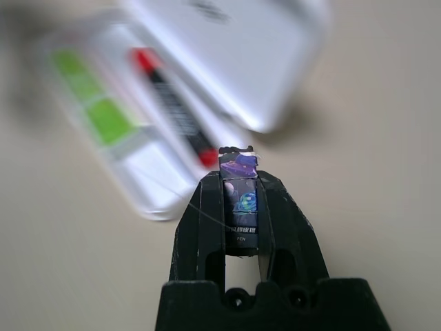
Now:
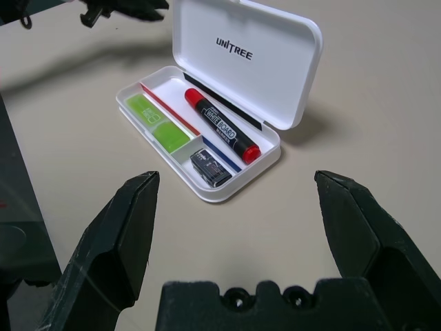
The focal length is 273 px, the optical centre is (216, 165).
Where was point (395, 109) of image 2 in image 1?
[391, 102]
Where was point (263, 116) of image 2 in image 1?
[233, 105]
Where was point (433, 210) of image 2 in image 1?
[413, 245]
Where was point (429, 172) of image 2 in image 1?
[417, 194]
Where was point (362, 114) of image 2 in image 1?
[354, 105]
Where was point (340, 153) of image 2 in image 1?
[322, 160]
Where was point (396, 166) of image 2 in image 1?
[382, 184]
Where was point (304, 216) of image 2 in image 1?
hidden
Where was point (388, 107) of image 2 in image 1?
[384, 99]
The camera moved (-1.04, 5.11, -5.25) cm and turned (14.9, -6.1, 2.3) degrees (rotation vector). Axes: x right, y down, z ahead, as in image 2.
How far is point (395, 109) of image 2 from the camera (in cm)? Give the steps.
Same point in image 1: (391, 102)
Lens distortion: small
Without the rotation = (391, 102) rotated by (-14.9, 6.1, -2.3) degrees = (428, 164)
Shift in y = 164 − 109 = 55 px
Pixels from centre = 164 − 165 = -1 px
Depth = (focal length × move down − pixels from centre × move ahead) ÷ shift = (273 × 5.11 − (-1) × (-5.25)) ÷ 55 = (1395.03 − 5.25) ÷ 55 = 1389.78 ÷ 55 = 25.3 cm
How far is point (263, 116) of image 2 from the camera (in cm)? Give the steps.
Same point in image 1: (233, 105)
Lens distortion: small
Without the rotation = (233, 105) rotated by (-14.9, 6.1, -2.3) degrees = (261, 176)
Shift in y = 176 − 116 = 60 px
Pixels from centre = 176 − 165 = 11 px
Depth = (focal length × move down − pixels from centre × move ahead) ÷ shift = (273 × 5.11 − 11 × (-5.25)) ÷ 60 = (1395.03 − (-57.75)) ÷ 60 = 1452.78 ÷ 60 = 24.2 cm
